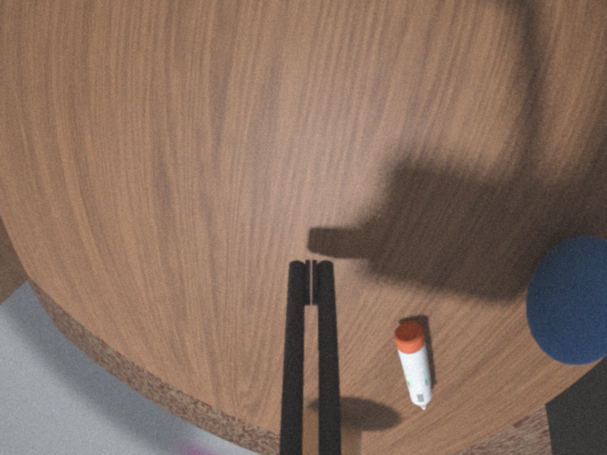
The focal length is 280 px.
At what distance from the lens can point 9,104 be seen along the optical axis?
0.530 feet

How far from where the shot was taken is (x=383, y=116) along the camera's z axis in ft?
0.324

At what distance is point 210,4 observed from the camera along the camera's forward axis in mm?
90

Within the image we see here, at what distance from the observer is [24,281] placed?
1.335 feet

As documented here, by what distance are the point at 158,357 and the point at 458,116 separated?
1.264 ft

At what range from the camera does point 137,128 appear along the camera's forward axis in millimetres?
133

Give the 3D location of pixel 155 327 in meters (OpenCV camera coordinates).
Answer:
(-0.152, 0.103, 0.252)

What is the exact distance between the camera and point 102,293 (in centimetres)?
26.2

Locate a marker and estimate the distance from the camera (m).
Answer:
(414,361), 0.141 m

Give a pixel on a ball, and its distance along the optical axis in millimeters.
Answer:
(571, 301), 67 millimeters

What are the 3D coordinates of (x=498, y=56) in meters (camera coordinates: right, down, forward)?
(0.071, -0.062, 0.072)

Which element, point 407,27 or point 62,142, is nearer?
point 407,27

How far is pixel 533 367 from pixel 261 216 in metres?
0.217

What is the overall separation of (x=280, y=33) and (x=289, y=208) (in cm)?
7.8

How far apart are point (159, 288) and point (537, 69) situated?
0.883 feet

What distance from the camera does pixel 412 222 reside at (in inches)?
4.62

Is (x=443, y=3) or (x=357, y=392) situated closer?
(x=443, y=3)

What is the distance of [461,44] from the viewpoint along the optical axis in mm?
75

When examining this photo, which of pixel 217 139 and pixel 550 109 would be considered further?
pixel 217 139
